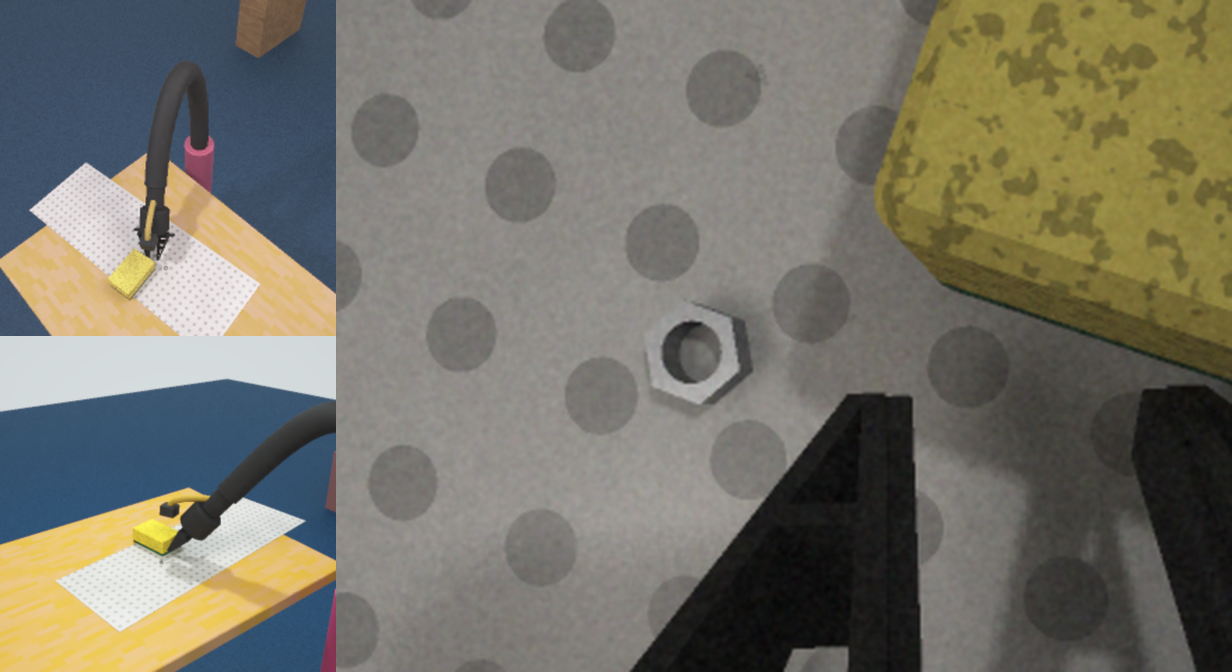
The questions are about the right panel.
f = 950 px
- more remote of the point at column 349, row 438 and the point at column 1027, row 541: The point at column 349, row 438
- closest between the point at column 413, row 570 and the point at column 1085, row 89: The point at column 1085, row 89
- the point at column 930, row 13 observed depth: 10.1 cm
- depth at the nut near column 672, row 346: 10.4 cm
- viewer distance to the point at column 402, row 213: 11.6 cm
